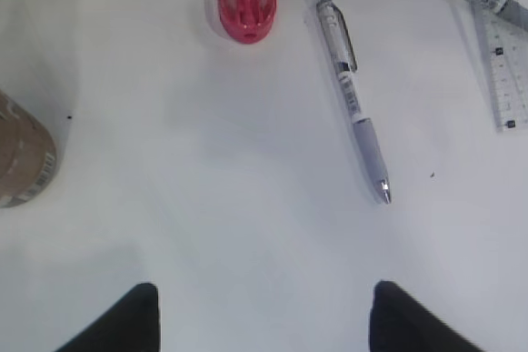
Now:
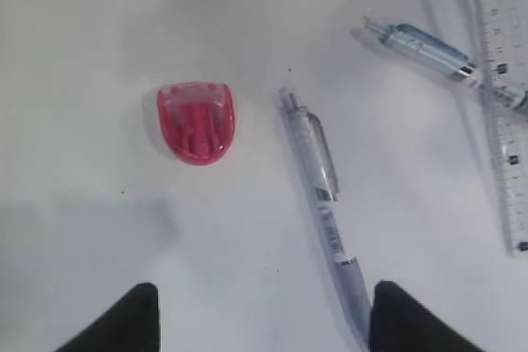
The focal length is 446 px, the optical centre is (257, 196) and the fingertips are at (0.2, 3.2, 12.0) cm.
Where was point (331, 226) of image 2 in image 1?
[350, 91]
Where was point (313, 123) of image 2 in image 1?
[336, 13]
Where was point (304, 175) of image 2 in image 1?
[329, 55]
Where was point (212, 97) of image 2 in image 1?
out of view
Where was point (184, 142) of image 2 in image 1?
[237, 16]
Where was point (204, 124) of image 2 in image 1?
[252, 5]
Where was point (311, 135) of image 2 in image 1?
[335, 21]
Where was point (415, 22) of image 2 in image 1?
out of view
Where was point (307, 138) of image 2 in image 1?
[332, 23]
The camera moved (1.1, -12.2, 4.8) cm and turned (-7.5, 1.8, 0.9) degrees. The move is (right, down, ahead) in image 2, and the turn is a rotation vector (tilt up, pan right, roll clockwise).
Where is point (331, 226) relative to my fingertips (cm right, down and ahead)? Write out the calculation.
Match in image 1: (350, 91)
Lens distortion: small
With the camera's turn undone = (350, 91) rotated by (7.5, -1.8, -0.9) degrees = (337, 26)
Parallax in y = 26 - 226 = -200 px
Pixels from centre = 26 - 196 = -170 px
Depth = (focal length * move down - pixels from centre * move ahead) / parallax = (446 * (-12.2) - (-170) * 4.8) / (-200) = (-5441.2 - (-816)) / (-200) = -4625.2 / (-200) = 23.1 cm
Right of the camera = (x - centre x) * depth / focal length = (331 - 257) * 23.1 / 446 = 3.8 cm
Down from the camera = (y - centre y) * depth / focal length = (226 - 196) * 23.1 / 446 = 1.6 cm
Offset = (right, down, depth) - fingertips = (3.8, 1.6, 23.1) - (0.2, 3.2, 12.0) = (3.6, -1.6, 11.1) cm
If I closed now, would that point be between the fingertips? no
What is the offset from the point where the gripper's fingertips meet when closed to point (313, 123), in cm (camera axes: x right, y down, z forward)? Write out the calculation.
Match in image 1: (336, 13)
Lens distortion: small
With the camera's turn undone = (336, 13) rotated by (7.5, -1.8, -0.9) degrees = (323, -60)
Parallax in y = -60 - 123 = -183 px
Pixels from centre = -60 - 196 = -256 px
Depth = (focal length * move down - pixels from centre * move ahead) / parallax = (446 * (-12.2) - (-256) * 4.8) / (-183) = (-5441.2 - (-1228.8)) / (-183) = -4212.4 / (-183) = 23.0 cm
Right of the camera = (x - centre x) * depth / focal length = (313 - 257) * 23.0 / 446 = 2.9 cm
Down from the camera = (y - centre y) * depth / focal length = (123 - 196) * 23.0 / 446 = -3.8 cm
Offset = (right, down, depth) - fingertips = (2.9, -3.8, 23.0) - (0.2, 3.2, 12.0) = (2.7, -7.0, 11.0) cm
If I closed now, would that point be between the fingertips? no
